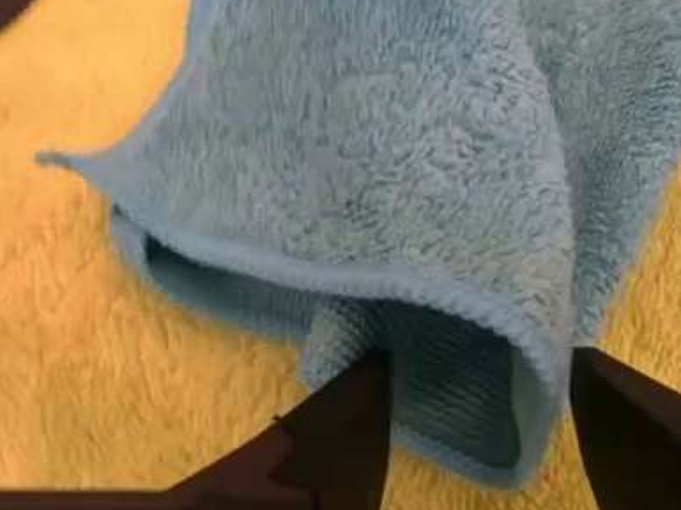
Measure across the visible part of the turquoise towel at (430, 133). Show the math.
Physical size ≈ 11.3 cm
Edges: (190, 23), (643, 232)
Size in the image = √((643 − 190)² + (232 − 23)²) = 499 px
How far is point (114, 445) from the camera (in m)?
0.12
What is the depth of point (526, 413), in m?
0.11
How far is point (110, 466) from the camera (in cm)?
11.9
